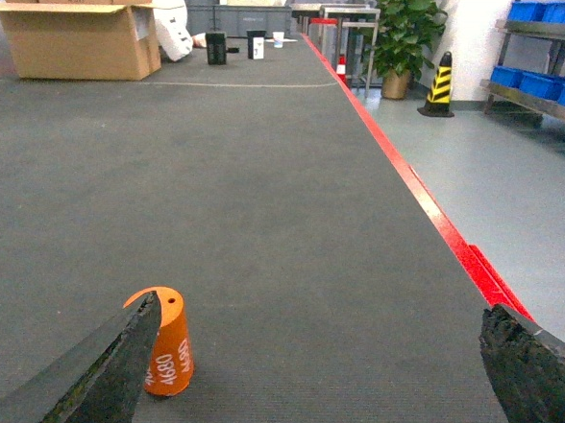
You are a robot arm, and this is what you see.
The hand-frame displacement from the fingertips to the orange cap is 89 mm left, 183 mm down and 116 mm forward.
